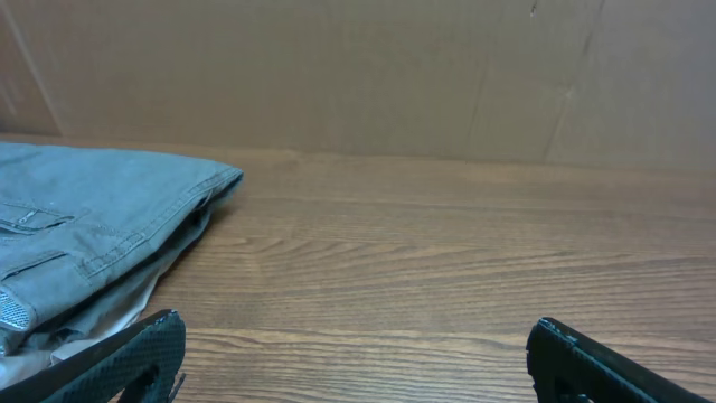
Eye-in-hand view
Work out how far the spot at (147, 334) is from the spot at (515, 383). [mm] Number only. 270
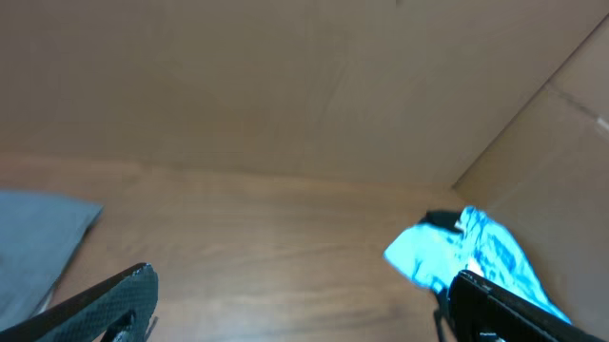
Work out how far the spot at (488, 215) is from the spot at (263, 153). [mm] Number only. 830
